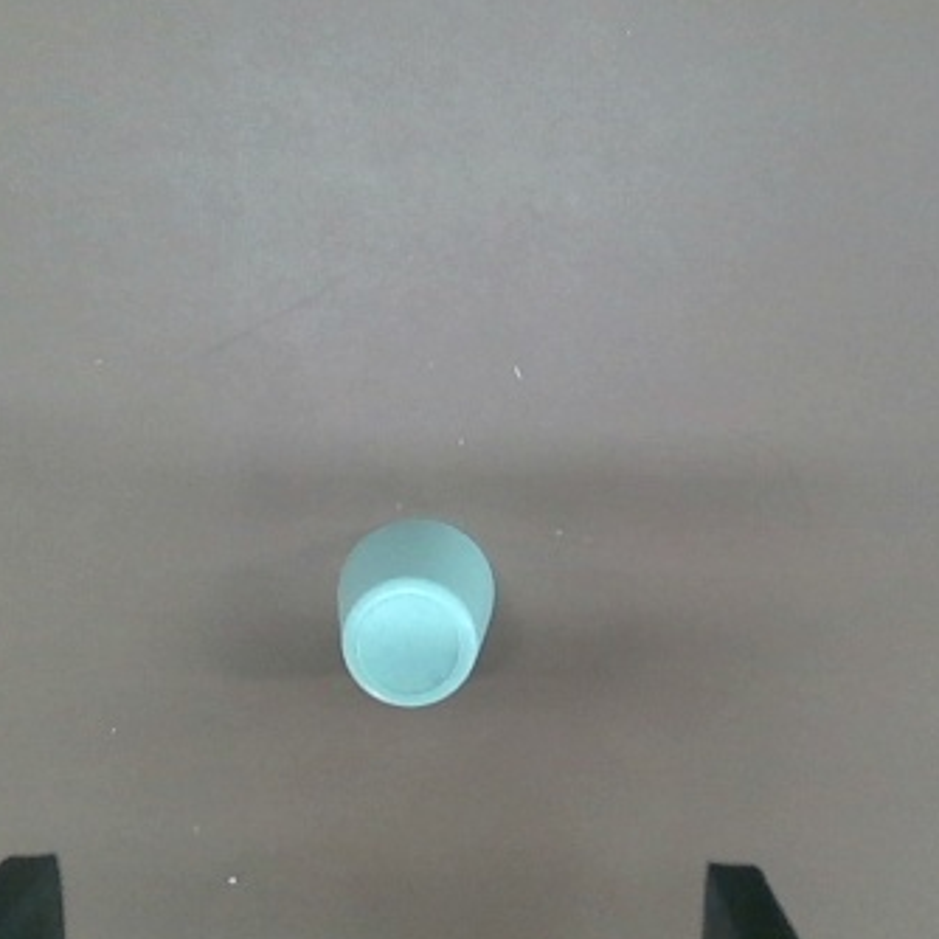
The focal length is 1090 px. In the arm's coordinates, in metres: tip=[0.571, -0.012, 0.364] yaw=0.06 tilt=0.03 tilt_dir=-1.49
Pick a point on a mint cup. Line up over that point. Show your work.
Mint cup: at (414, 611)
Spot straight below the gripper: (435, 507)
Offset right in the image: about -0.007 m
Offset up in the image: about -0.030 m
Image right, in the arm's axes = (cos(yaw), sin(yaw)) = (cos(0.06), sin(0.06)) = (0.998, 0.060)
Image up, in the arm's axes = (-sin(yaw), cos(yaw)) = (-0.060, 0.998)
Move = offset right * image right + offset up * image up = -0.007 * (0.998, 0.060) + (-0.030) * (-0.060, 0.998) = (-0.005, -0.030) m
Goal = tip + move = (0.571, -0.012) + (-0.005, -0.030) = (0.566, -0.042) m
Length of the move = sqrt((-0.005)^2 + (-0.030)^2) = 0.030 m
Lined up before moving (within 0.02 m)? 0.030 >= 0.02, so no
